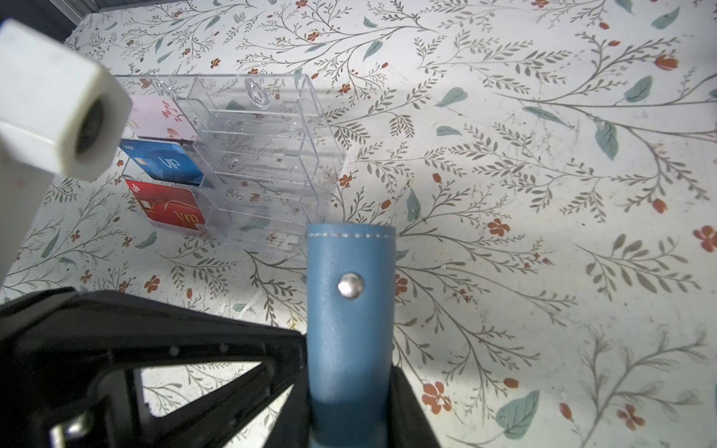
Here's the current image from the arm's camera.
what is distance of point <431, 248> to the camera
228mm or so.
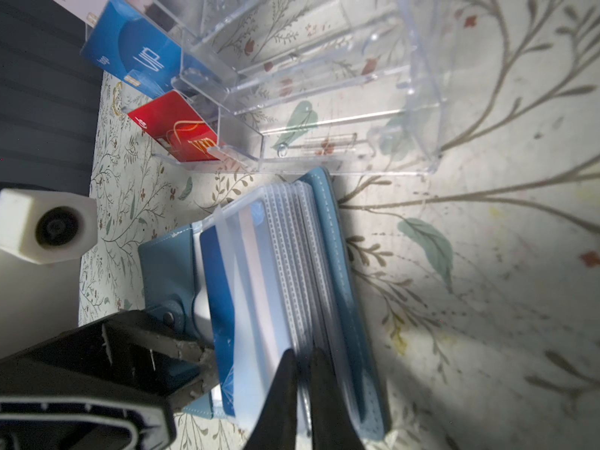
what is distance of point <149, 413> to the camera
98mm or so.
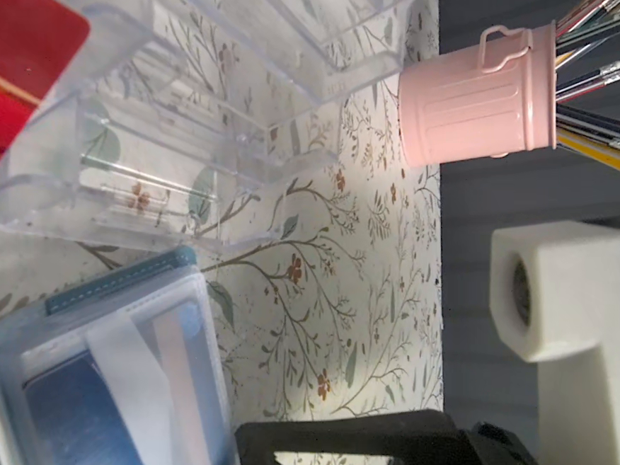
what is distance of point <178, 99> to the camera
183mm or so.
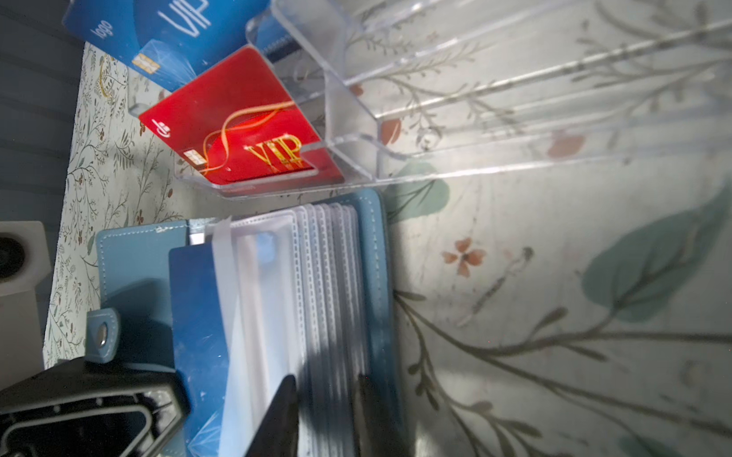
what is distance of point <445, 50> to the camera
101mm or so.
